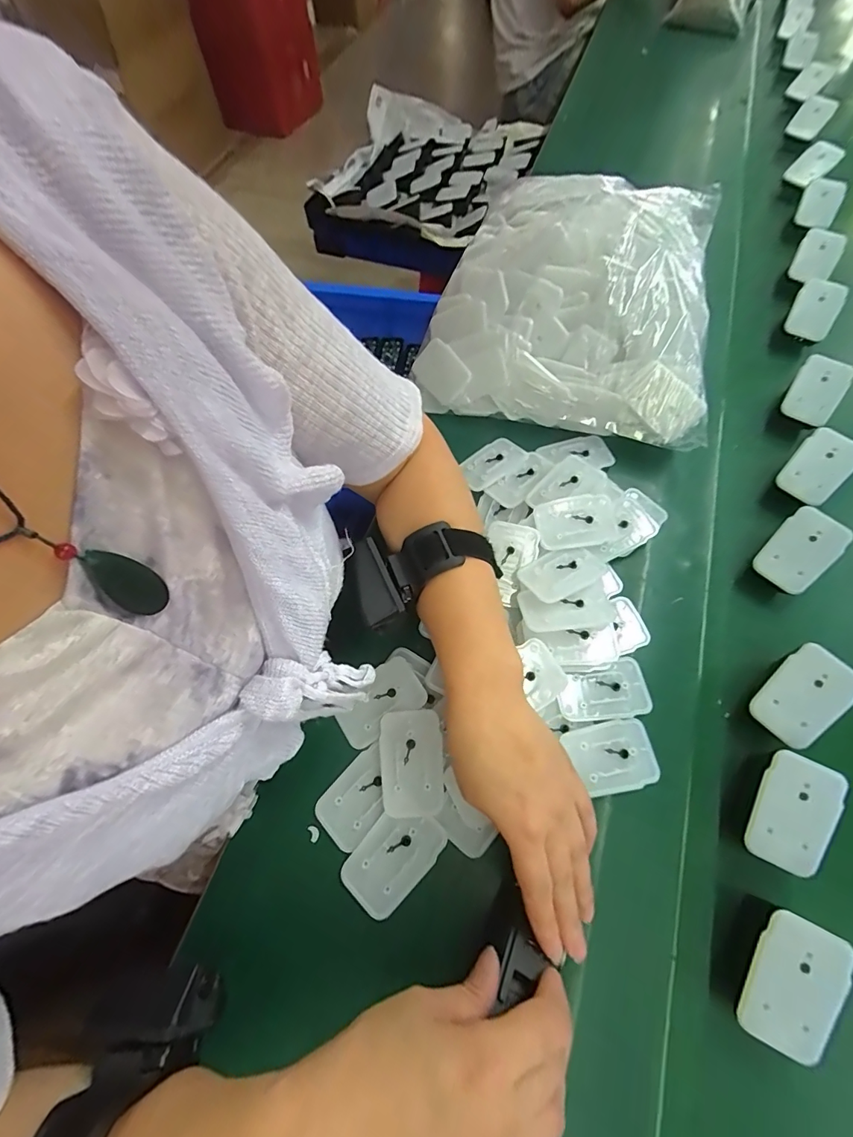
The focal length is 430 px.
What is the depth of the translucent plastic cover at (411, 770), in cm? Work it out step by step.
Edges: (410, 710), (415, 819)
True size ≈ 7.9 cm
Size in pixels = √((415 - 410)² + (819 - 710)²) = 109 px
Distance from the camera = focal length × true size / size in pixels = 430 × 7.9 / 109 = 31.2 cm
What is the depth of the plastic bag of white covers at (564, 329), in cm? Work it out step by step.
Edges: (430, 319), (709, 319)
True size ≈ 29.3 cm
Size in pixels = 709 - 430 = 279 px
Distance from the camera = focal length × true size / size in pixels = 430 × 29.3 / 279 = 45.2 cm
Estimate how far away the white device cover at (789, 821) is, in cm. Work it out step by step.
Edges: (815, 762), (771, 864)
True size ≈ 7.1 cm
Size in pixels = √((815 - 771)² + (864 - 762)²) = 111 px
Distance from the camera = focal length × true size / size in pixels = 430 × 7.1 / 111 = 27.5 cm
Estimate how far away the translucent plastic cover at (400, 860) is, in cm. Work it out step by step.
Edges: (435, 819), (363, 909)
True size ≈ 7.9 cm
Size in pixels = √((435 - 363)² + (909 - 819)²) = 115 px
Distance from the camera = focal length × true size / size in pixels = 430 × 7.9 / 115 = 29.5 cm
